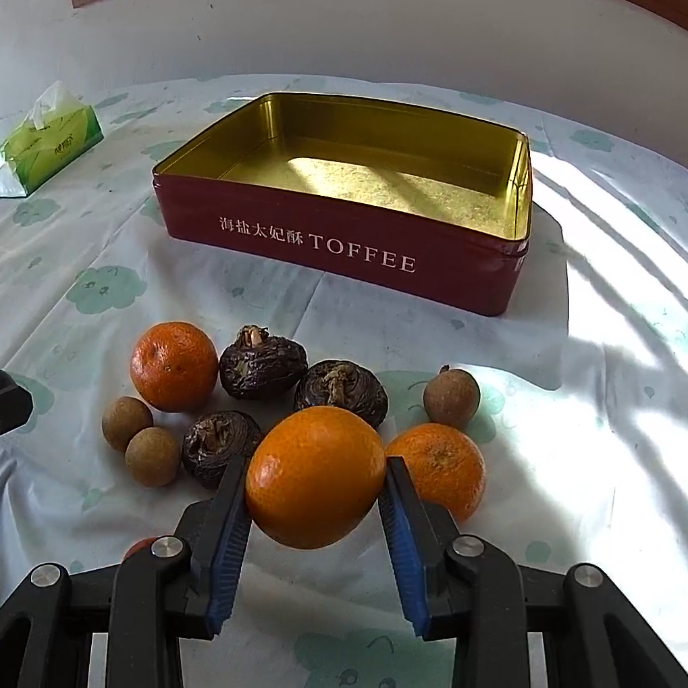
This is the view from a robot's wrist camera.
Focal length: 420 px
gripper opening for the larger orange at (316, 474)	3 cm
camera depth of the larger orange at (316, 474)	10 cm
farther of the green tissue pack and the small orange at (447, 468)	the green tissue pack
